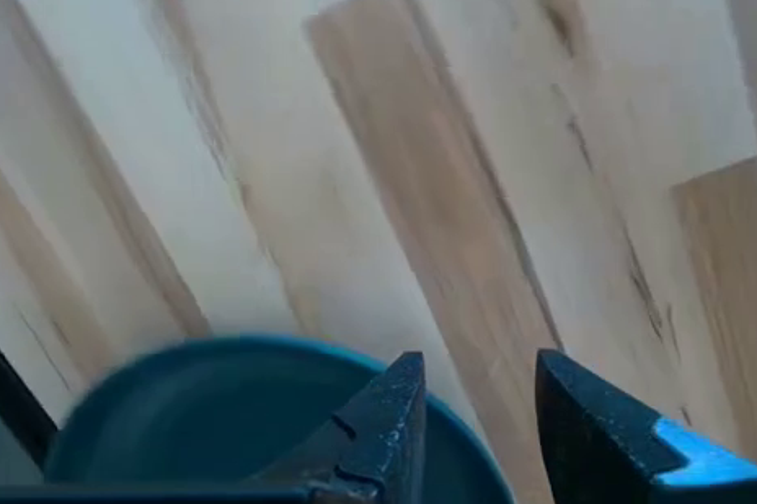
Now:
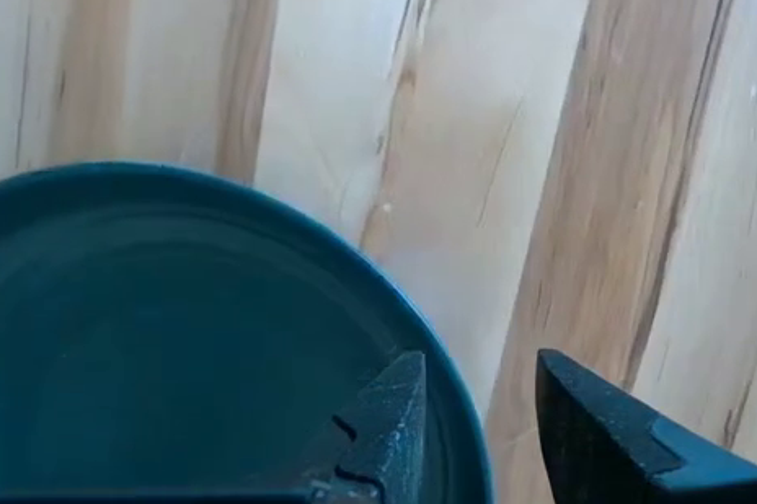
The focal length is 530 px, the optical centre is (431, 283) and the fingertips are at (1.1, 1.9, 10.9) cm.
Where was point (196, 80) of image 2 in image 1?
[122, 271]
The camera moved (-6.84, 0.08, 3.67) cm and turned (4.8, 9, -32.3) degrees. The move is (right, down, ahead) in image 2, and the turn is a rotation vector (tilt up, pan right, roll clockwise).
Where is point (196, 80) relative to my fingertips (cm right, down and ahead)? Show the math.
Same point in image 1: (122, 271)
Lens distortion: small
Without the rotation = (122, 271) rotated by (-4.8, -9, 32.3) degrees = (57, 111)
Shift in x = 57 - 196 = -139 px
Pixels from centre = 57 - 431 = -374 px
Depth = (focal length * move right - pixels from centre * move ahead) / shift = (530 * (-6.84) - (-374) * 3.67) / (-139) = (-3625.2 - (-1372.58)) / (-139) = -2252.62 / (-139) = 16.2 cm
Right of the camera = (x - centre x) * depth / focal length = (196 - 431) * 16.2 / 530 = -7.2 cm
Down from the camera = (y - centre y) * depth / focal length = (80 - 283) * 16.2 / 530 = -6.2 cm
Offset = (right, down, depth) - fingertips = (-7.2, -6.2, 16.2) - (1.1, 1.9, 10.9) = (-8.3, -8.1, 5.3) cm
Between the fingers? no
